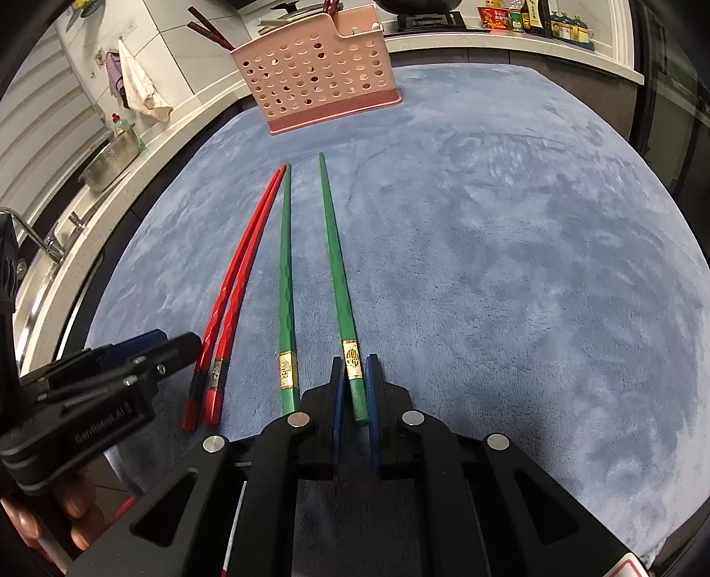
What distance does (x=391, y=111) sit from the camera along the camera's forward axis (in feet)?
0.87

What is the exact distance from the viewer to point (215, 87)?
64.9 centimetres

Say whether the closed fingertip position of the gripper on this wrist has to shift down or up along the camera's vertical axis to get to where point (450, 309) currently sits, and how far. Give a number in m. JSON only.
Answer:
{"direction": "up", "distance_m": 0.032}

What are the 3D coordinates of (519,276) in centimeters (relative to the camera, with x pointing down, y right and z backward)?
(-1.2, 8.4, -12.5)

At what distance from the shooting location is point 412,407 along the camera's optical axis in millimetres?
88

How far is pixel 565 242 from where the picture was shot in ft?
0.41

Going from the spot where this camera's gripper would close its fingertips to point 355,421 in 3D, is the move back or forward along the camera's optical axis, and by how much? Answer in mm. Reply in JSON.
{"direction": "back", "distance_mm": 18}

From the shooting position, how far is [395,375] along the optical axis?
119mm

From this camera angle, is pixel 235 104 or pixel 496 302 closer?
pixel 496 302

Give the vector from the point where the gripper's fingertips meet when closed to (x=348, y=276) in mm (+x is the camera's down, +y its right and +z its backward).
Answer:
(-49, -6, -27)

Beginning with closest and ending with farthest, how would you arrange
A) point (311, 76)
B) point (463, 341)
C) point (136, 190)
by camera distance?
point (463, 341)
point (311, 76)
point (136, 190)

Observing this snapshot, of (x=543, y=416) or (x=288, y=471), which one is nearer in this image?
(x=288, y=471)

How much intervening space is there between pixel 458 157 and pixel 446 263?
0.11 meters

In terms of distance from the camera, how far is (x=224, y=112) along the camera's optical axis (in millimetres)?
577

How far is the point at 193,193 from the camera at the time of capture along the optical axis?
0.31 meters

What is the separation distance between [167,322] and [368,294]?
168 mm

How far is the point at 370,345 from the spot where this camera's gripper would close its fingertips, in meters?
0.02

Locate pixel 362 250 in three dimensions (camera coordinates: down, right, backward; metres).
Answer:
(-0.029, 0.003, -0.164)

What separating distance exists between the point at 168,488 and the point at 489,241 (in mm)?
175

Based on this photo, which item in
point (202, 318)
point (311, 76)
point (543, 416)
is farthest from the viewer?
point (311, 76)

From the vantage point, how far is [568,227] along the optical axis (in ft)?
0.42

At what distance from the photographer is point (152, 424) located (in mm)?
141

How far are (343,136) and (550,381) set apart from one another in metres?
0.28

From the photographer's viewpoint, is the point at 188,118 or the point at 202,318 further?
the point at 188,118

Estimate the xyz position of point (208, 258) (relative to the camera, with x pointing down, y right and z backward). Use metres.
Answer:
(-0.034, -0.126, -0.209)

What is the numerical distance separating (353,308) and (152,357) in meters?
0.11

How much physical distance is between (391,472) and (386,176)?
19.4cm
